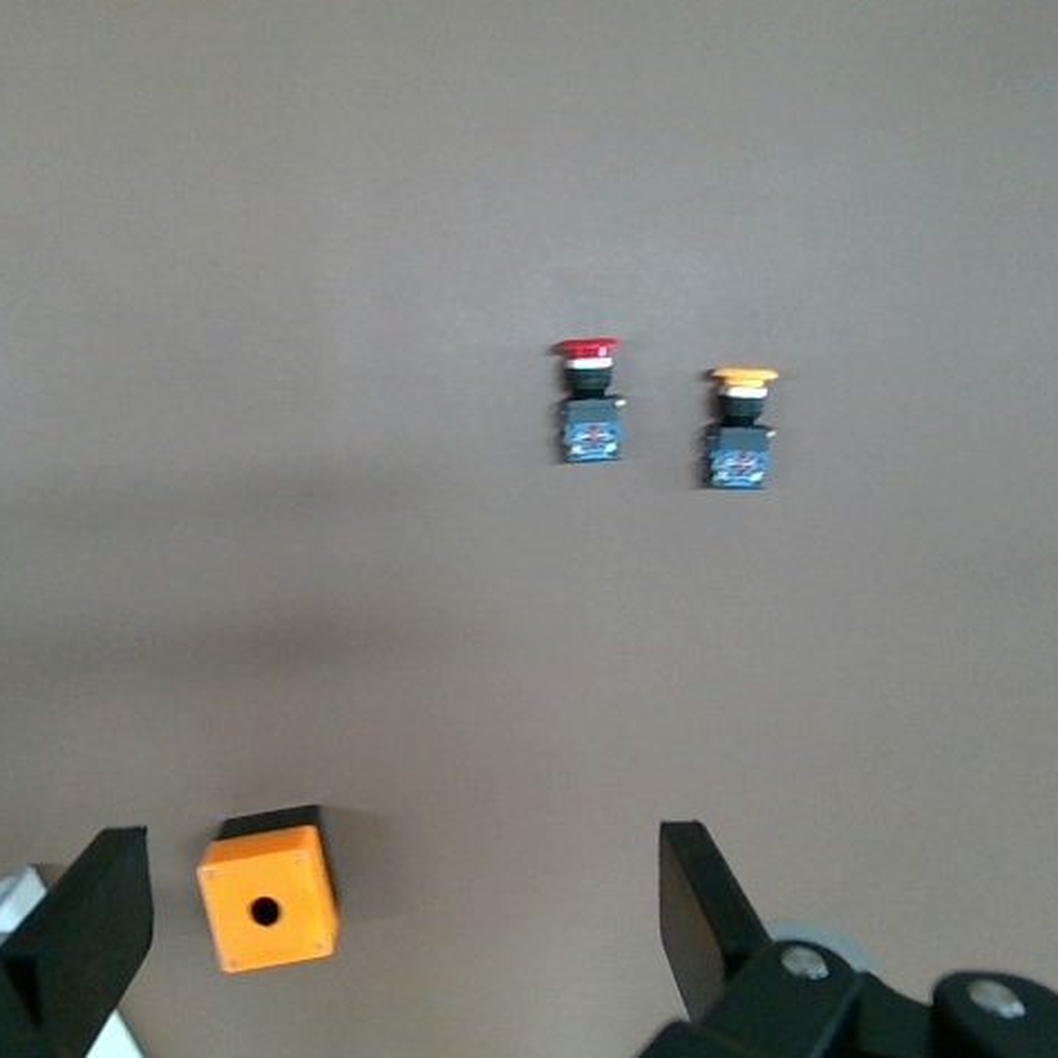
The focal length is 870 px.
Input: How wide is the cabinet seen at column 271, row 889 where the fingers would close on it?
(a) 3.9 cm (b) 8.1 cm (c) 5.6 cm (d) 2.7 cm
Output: b
